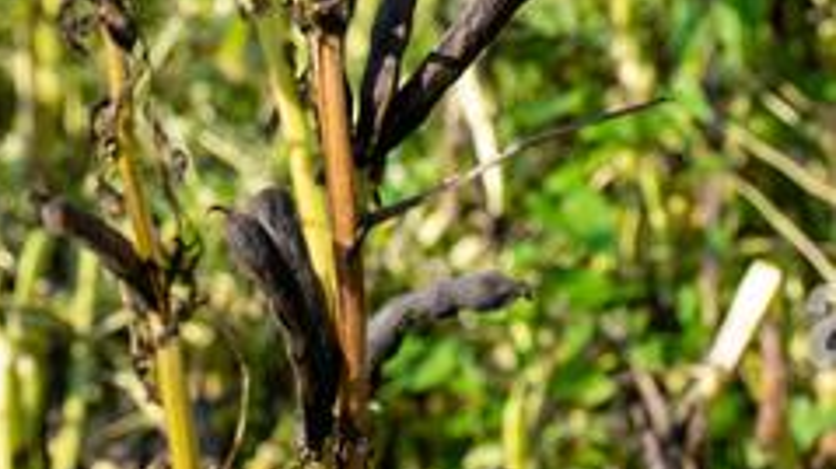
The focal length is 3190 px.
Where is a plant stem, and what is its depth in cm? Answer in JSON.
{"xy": [348, 348], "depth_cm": 93.6}
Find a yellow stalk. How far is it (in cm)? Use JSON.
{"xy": [169, 393], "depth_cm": 102.8}
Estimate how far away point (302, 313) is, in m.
0.91
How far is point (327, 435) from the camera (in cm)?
92.2
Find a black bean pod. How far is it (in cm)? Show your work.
Pixel: (292, 302)
Opposite edges: (260, 194), (323, 446)
Span in the image = sqrt((323 - 260)**2 + (446 - 194)**2) = 260 px
Physical span ~ 7.4 cm
Distance = focal length * physical span / span in the image = 3190 * 7.4 / 260 = 90.8 cm
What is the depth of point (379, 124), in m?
0.93
